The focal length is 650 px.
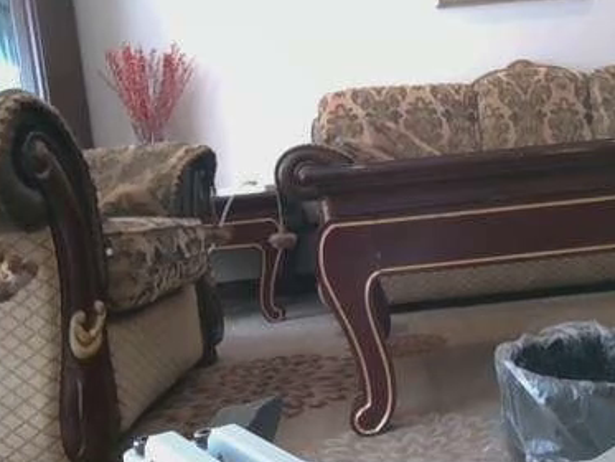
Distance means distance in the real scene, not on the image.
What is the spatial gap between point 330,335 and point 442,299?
1.579 ft

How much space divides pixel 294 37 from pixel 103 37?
0.939 m

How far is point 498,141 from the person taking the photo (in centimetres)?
285.2

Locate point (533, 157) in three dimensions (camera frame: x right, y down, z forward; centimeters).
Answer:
(39.6, -12.9, 110.6)

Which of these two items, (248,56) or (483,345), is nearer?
(483,345)

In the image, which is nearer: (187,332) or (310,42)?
(187,332)

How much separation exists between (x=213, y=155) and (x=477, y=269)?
3.336 feet

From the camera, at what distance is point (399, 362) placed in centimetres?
171.6

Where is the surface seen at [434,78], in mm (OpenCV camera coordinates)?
(637, -761, 3232)

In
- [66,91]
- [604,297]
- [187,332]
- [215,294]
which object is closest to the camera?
[187,332]

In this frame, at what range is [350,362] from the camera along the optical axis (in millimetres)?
1793

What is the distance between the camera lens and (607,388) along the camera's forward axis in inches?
21.76

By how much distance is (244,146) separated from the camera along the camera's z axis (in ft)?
10.987

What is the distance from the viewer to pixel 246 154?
10.990 feet

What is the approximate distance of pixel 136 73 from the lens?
3.161m

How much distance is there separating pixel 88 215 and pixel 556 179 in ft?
2.756

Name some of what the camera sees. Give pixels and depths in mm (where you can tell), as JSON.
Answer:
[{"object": "trash bin", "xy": [609, 383]}, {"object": "table", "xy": [609, 193], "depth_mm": 1141}]

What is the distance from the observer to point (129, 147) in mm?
1973
